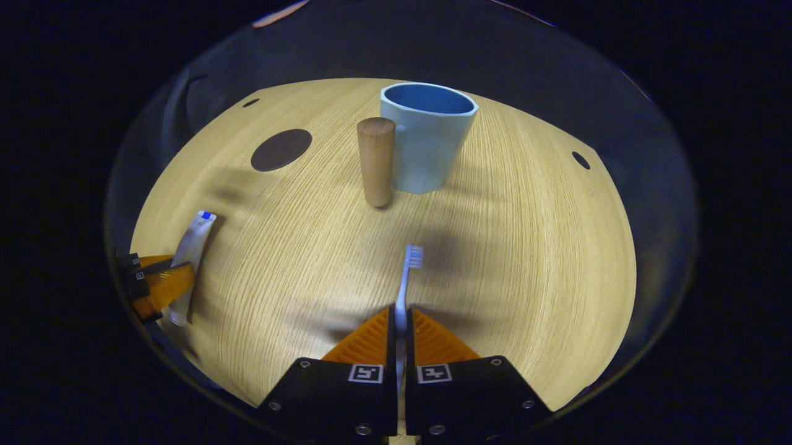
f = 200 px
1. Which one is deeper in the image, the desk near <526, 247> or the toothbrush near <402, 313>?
The desk.
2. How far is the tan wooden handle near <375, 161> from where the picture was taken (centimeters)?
Approx. 12 centimeters.
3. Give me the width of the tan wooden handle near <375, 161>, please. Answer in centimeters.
Approx. 2 centimeters.
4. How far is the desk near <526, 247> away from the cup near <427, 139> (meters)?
Approx. 0.15 meters.
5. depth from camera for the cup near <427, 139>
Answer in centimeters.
Approx. 13 centimeters.
